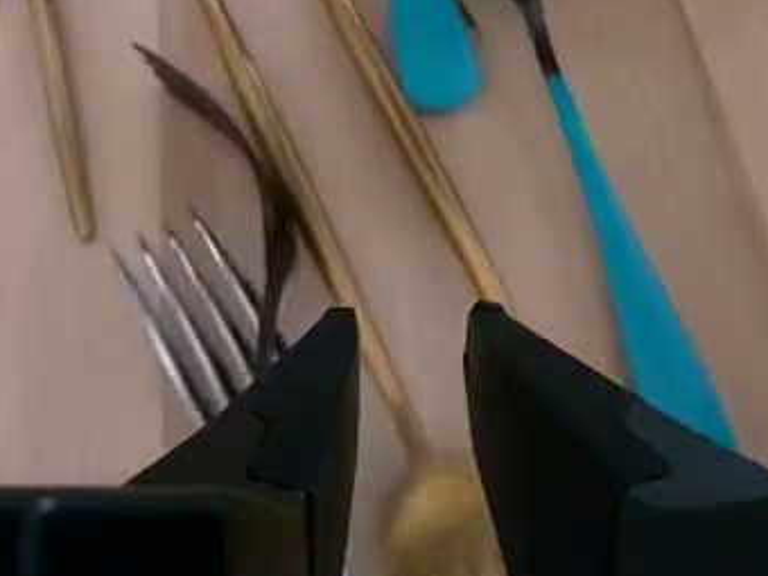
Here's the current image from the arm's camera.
<question>To drag a selection box from the center of the silver fork @ [186, 315] to the center of the gold handle @ [281, 141] in top-origin pixel coordinates, would the y displacement be negative or positive?</question>
<answer>Negative</answer>
<question>Should the camera swing left or right to bring the silver fork @ [186, 315] toward the centre of the view?</question>
<answer>Left</answer>
<question>From the camera's own point of view, is the silver fork @ [186, 315] toward its right or left?</question>
<answer>Left</answer>
